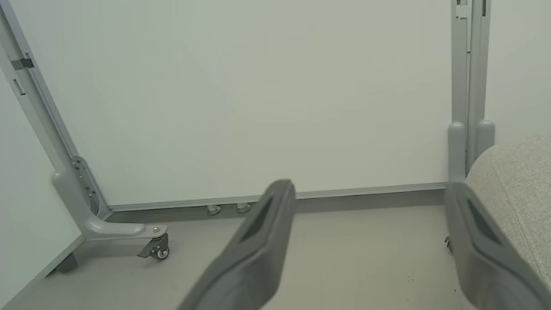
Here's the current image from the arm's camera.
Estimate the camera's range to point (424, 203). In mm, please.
941 mm.
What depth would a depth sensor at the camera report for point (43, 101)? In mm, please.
1020 mm.
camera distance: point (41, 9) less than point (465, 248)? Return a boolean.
False
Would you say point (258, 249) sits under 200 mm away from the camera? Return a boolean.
True
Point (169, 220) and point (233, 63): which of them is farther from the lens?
Point (169, 220).
